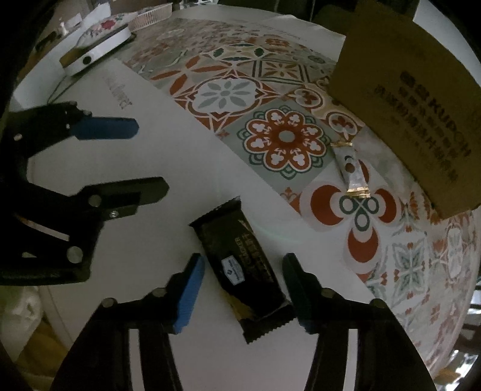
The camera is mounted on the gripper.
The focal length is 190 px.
- will need to grip the dark snack packet @ (236, 257), how wide is it
Round it.
- roughly 3 centimeters
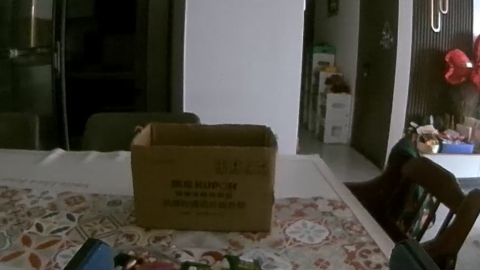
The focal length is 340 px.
- will need to grip the cardboard box @ (196, 177), how wide is it
Round it.
- roughly 22 centimeters
